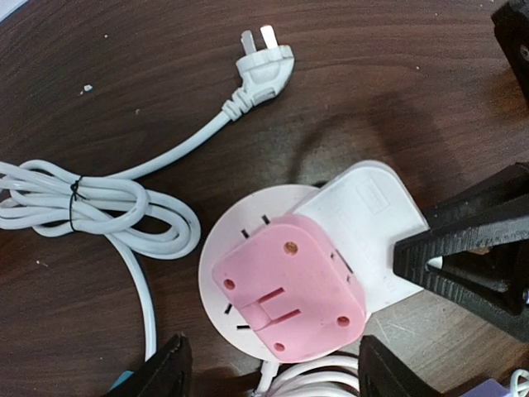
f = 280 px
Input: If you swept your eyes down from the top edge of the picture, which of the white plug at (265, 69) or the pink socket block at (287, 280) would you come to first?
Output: The white plug
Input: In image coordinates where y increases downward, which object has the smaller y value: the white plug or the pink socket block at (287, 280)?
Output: The white plug
